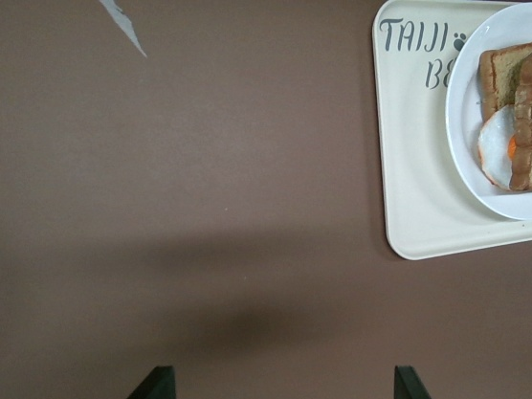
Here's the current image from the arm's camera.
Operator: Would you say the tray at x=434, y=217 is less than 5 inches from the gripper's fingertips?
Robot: No
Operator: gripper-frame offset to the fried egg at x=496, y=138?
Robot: Right 8.1 inches; up 5.6 inches; forward 9.3 inches
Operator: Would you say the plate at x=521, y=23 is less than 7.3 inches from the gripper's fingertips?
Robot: No
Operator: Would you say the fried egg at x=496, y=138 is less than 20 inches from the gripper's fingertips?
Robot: Yes
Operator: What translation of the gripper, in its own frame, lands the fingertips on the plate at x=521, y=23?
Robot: Right 9.0 inches; up 10.2 inches; forward 9.4 inches
